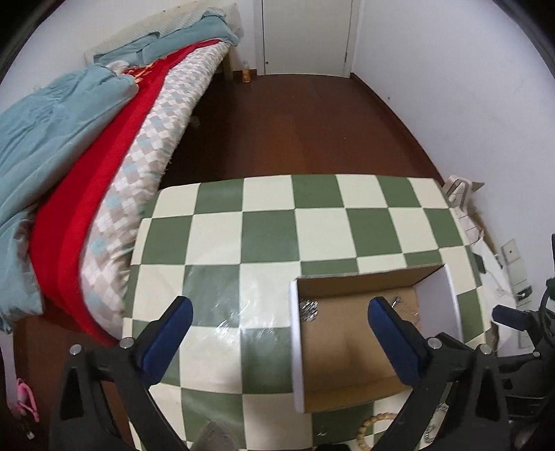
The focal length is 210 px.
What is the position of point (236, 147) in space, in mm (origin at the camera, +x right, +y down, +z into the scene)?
(-223, -460, 1029)

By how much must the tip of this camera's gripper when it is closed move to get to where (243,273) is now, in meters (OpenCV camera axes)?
(-0.043, 0.011, 0.121)

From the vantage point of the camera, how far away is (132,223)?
31.0cm

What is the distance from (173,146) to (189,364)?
18.62 inches

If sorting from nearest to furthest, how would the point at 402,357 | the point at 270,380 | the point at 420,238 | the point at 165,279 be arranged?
the point at 402,357 → the point at 270,380 → the point at 165,279 → the point at 420,238

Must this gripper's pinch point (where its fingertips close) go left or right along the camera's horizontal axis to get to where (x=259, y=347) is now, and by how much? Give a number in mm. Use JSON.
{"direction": "left", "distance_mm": 22}

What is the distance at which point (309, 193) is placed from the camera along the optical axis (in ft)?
1.02

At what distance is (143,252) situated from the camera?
0.26 metres

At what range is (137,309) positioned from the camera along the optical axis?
0.22 metres

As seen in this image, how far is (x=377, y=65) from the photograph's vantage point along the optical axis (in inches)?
44.67

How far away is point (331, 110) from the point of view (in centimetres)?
124.0

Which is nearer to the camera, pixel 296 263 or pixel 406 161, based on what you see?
pixel 296 263

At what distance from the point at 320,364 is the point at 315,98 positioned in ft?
5.37

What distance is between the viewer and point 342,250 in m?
0.27

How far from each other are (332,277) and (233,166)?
2.944 ft

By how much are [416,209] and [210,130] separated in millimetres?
1185

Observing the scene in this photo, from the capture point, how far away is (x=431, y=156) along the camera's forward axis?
90.3 cm

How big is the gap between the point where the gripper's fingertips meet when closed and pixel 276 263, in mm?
128

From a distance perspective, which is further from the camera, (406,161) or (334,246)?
(406,161)

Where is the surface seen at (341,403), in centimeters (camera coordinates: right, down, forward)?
(5.2, 14.1, 13.2)

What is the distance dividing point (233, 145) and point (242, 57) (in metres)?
1.19

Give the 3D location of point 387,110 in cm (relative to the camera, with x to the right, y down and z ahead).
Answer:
(79.0, -91.0, 121.3)

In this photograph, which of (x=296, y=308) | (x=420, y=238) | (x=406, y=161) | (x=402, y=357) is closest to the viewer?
(x=402, y=357)

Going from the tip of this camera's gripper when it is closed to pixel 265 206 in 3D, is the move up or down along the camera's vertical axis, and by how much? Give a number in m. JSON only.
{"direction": "up", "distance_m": 0.075}

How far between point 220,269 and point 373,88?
1.85 metres

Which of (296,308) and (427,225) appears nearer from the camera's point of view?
(296,308)

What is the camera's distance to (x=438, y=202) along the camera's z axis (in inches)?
12.22
